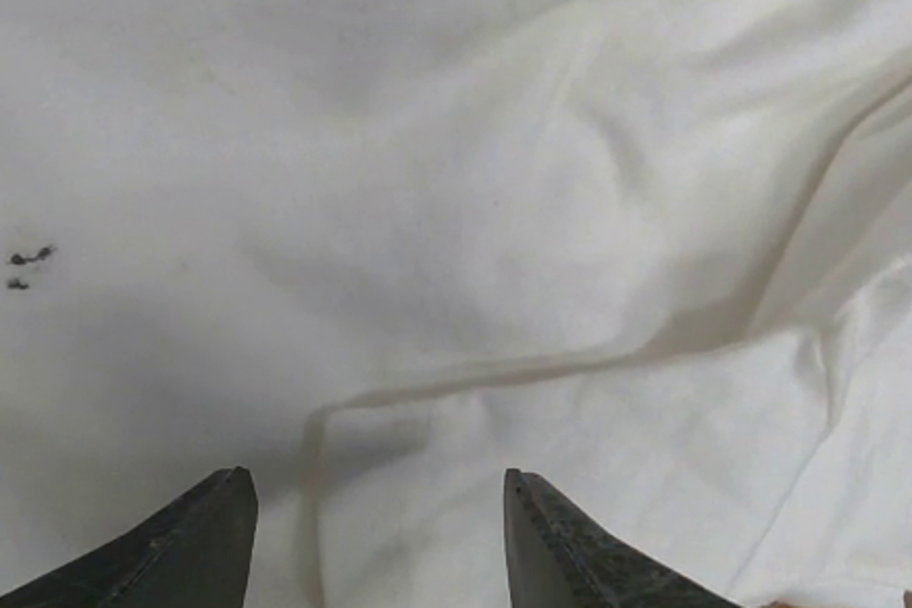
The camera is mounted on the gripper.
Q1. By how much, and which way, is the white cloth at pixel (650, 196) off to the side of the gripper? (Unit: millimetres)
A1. 57 millimeters right

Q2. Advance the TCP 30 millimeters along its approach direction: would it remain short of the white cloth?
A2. yes

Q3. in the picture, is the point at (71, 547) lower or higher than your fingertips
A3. lower

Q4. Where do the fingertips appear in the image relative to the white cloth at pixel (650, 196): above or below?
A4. below

